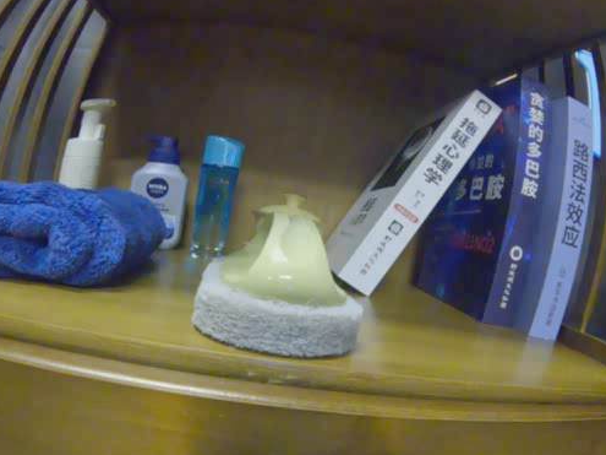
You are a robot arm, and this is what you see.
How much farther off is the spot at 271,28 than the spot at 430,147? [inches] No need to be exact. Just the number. 6
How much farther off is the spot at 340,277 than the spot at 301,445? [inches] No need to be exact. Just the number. 8
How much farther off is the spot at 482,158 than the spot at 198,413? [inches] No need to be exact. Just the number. 10
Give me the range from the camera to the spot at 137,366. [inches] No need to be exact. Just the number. 5
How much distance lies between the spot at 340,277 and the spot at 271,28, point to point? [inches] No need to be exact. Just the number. 16
